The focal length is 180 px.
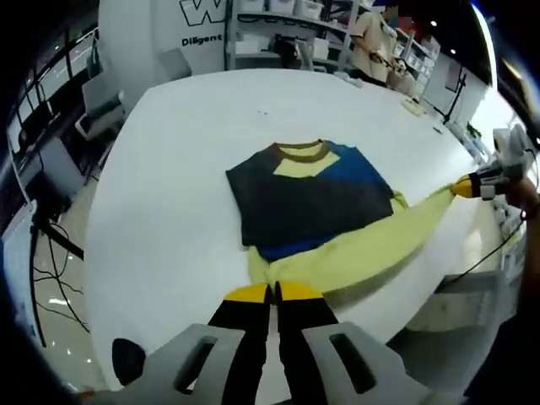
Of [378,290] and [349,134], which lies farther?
[349,134]

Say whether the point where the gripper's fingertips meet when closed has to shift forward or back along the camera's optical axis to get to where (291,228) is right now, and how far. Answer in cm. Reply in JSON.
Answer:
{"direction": "forward", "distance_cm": 13.8}

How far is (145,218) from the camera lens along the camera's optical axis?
9.88 inches

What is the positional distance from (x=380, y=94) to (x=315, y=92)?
0.667m

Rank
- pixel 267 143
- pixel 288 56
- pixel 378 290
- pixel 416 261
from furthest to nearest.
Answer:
1. pixel 288 56
2. pixel 267 143
3. pixel 416 261
4. pixel 378 290

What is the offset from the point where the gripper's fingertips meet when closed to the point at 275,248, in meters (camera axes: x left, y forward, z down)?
(-0.005, 0.121, 0.014)

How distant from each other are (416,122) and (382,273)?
1019 mm

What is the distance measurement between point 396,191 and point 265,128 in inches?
13.86

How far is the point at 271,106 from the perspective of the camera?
19.85 inches

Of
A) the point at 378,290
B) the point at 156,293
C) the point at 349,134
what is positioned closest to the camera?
the point at 156,293

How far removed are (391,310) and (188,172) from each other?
437 millimetres

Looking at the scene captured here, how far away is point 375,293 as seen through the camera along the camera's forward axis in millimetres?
219

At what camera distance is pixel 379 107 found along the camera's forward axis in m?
0.693

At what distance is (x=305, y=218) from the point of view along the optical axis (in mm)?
278

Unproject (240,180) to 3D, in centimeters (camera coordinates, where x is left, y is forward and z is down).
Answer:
(6.0, 31.1, -3.9)

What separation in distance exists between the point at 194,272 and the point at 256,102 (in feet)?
1.699

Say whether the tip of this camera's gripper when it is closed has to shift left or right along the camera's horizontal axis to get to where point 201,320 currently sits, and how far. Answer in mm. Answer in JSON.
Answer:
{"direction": "left", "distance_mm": 91}

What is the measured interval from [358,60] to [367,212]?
1.530 m

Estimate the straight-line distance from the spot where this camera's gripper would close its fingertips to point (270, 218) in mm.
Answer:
145

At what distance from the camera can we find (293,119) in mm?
468

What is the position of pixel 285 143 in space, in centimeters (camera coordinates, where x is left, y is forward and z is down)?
(-2.7, 39.4, -13.6)

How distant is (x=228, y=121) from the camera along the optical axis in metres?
0.431

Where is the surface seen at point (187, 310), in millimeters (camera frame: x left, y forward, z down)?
(114, 185, 142)

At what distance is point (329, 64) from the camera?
1999mm

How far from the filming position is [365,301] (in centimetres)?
21.1

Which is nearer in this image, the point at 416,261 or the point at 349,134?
the point at 416,261

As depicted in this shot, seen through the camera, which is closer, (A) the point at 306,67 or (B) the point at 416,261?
(B) the point at 416,261
